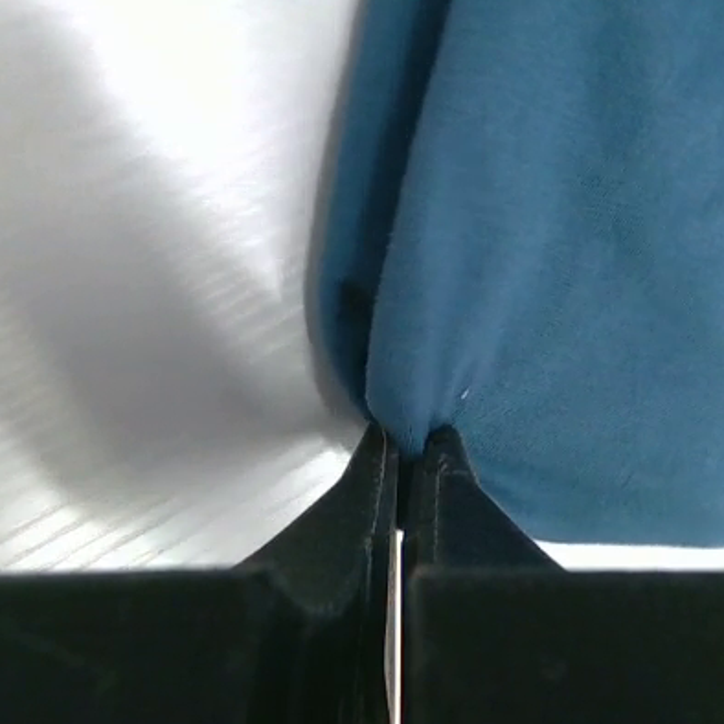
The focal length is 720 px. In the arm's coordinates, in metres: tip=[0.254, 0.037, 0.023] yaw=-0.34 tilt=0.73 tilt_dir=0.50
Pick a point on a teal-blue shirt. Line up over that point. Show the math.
Teal-blue shirt: pixel (691, 215)
Spot straight below the gripper: (403, 423)
Offset right in the image ≈ 0.073 m
Offset up in the image ≈ 0.041 m
Image right, in the arm's axes = (cos(yaw), sin(yaw)) = (cos(-0.34), sin(-0.34)) = (0.943, -0.333)
Image up, in the arm's axes = (-sin(yaw), cos(yaw)) = (0.333, 0.943)
Move = offset right · image right + offset up · image up = 0.073 · (0.943, -0.333) + 0.041 · (0.333, 0.943) = (0.082, 0.014) m
Goal = tip + move = (0.254, 0.037) + (0.082, 0.014) = (0.336, 0.051) m
Distance to move = √(0.082² + 0.014²) = 0.083 m
Lined up already (within 0.02 m)? 0.083 ≥ 0.02, so no
